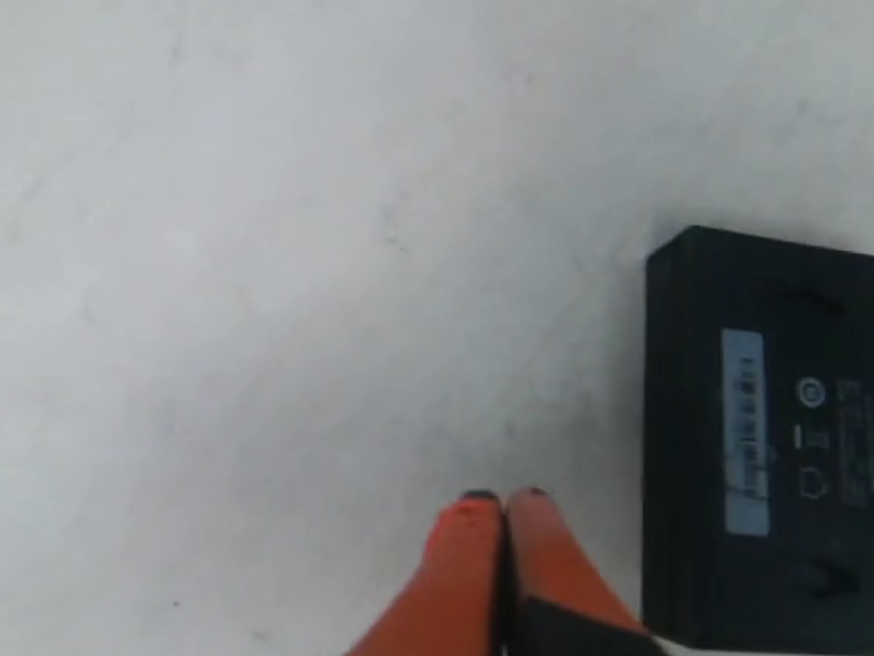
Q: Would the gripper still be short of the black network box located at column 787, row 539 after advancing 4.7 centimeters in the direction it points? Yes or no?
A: no
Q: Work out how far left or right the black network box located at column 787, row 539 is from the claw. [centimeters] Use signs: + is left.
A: -5.2
